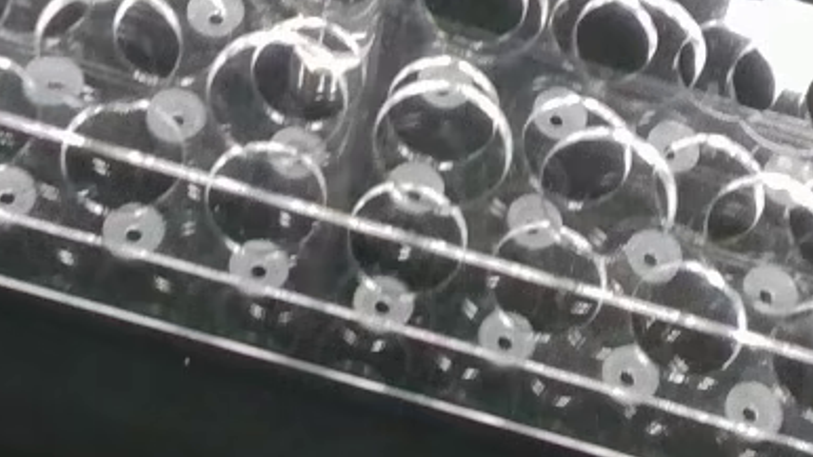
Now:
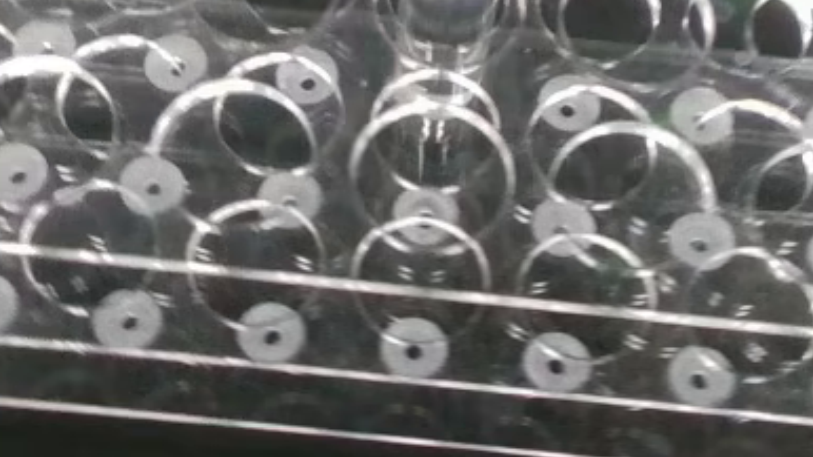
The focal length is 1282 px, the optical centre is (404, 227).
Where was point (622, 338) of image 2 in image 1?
[444, 291]
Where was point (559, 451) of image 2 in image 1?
[369, 379]
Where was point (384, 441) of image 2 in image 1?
[213, 343]
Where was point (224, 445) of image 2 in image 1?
[70, 320]
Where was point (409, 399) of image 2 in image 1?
[245, 310]
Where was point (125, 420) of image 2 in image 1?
out of view
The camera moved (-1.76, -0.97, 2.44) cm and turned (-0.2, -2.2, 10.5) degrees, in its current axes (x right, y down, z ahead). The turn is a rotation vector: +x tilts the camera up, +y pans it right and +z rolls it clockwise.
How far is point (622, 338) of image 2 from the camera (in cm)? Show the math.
Same point in image 1: (444, 291)
Lens distortion: small
Corrected for the turn = (444, 291) rotated by (0.2, 2.2, -10.5) degrees = (504, 274)
Shift in x = 504 - 622 = -118 px
Pixels from centre = 504 - 404 = 100 px
Depth = (focal length * move right - pixels from centre * move ahead) / shift = (1282 * (-1.76) - 100 * 2.44) / (-118) = (-2256.32 - 244) / (-118) = -2500.32 / (-118) = 21.2 cm
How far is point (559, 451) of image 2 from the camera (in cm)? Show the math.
Same point in image 1: (369, 379)
Lens distortion: small
Corrected for the turn = (369, 379) rotated by (0.2, 2.2, -10.5) degrees = (446, 374)
Shift in x = 446 - 559 = -113 px
Pixels from centre = 446 - 404 = 42 px
Depth = (focal length * move right - pixels from centre * move ahead) / shift = (1282 * (-1.76) - 42 * 2.44) / (-113) = (-2256.32 - 102.48) / (-113) = -2358.8 / (-113) = 20.9 cm
